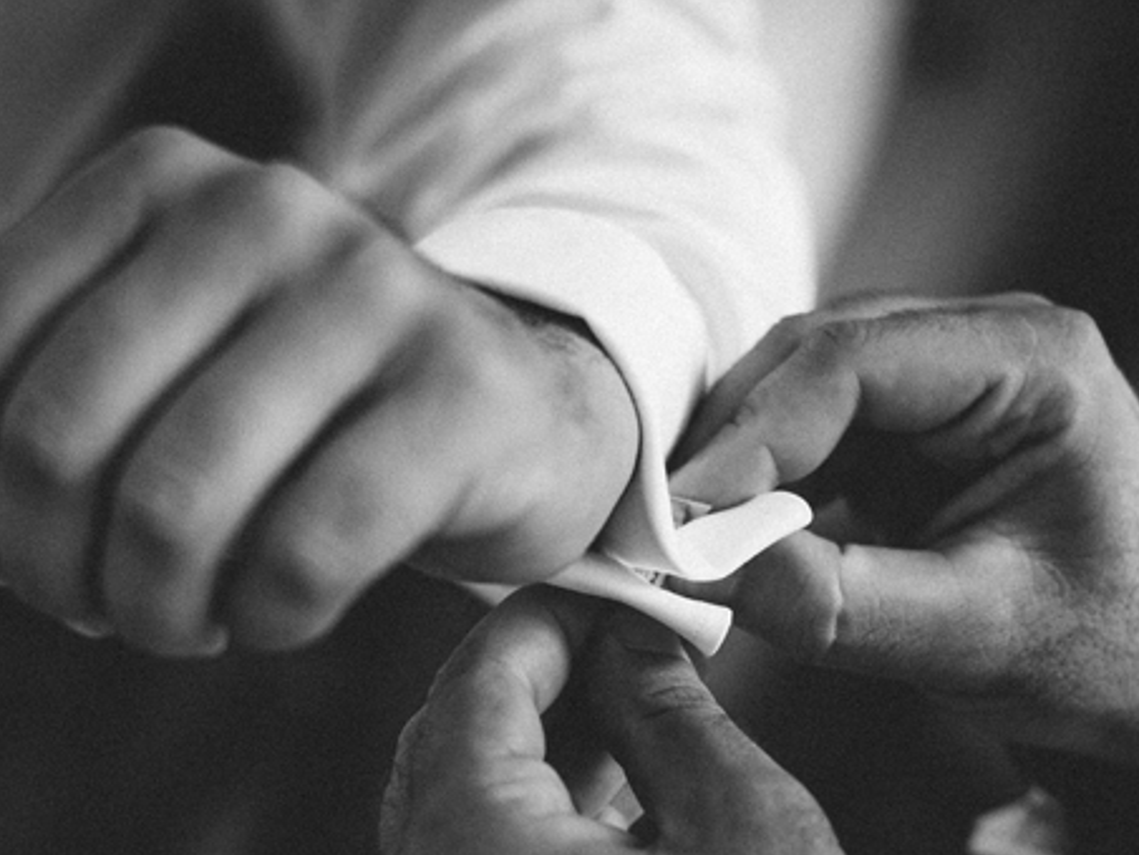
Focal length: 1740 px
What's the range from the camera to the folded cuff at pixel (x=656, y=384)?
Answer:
242 mm.
